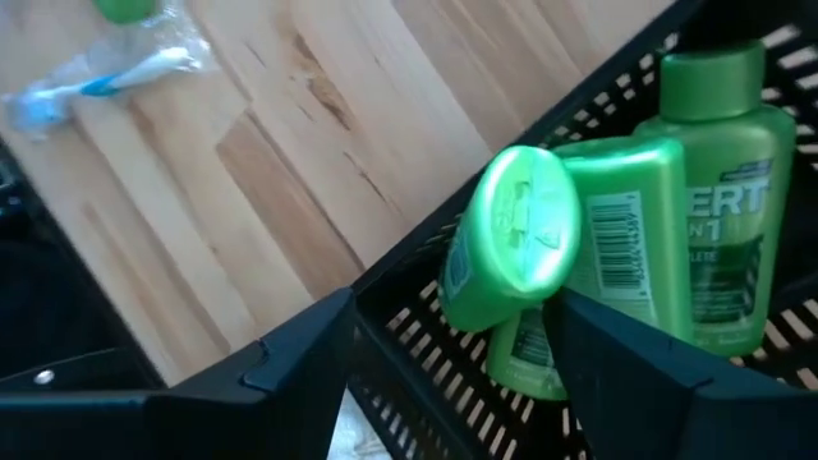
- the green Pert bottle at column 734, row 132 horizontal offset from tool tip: Right: 2.5 in.
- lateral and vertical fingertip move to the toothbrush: Left: 10.2 in, up: 1.4 in.
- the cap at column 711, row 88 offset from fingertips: Right: 2.3 in, up: 2.1 in, forward: 0.2 in.
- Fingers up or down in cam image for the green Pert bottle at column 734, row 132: Up.
